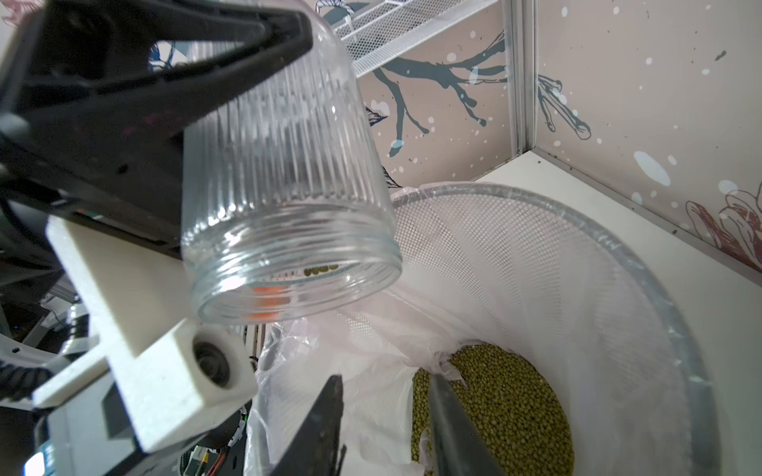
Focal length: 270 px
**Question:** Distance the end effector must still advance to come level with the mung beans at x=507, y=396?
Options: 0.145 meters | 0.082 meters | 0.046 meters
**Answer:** 0.145 meters

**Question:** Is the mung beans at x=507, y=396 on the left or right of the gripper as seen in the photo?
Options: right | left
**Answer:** right

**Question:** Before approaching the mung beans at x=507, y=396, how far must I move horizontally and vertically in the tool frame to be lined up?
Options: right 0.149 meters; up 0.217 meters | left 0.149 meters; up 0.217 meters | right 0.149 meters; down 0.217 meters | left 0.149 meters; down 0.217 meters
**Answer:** right 0.149 meters; down 0.217 meters

